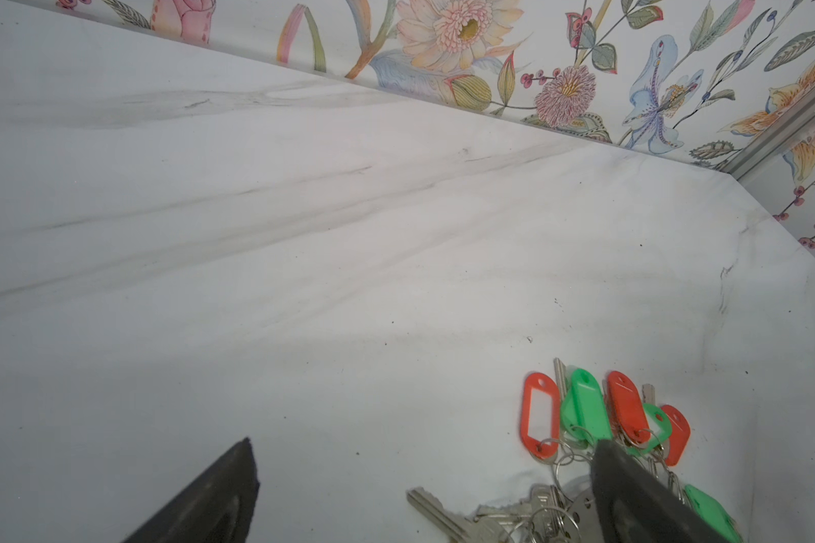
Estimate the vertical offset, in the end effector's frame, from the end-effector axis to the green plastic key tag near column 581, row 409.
down by 8.2 cm
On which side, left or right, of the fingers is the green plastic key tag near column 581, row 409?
right
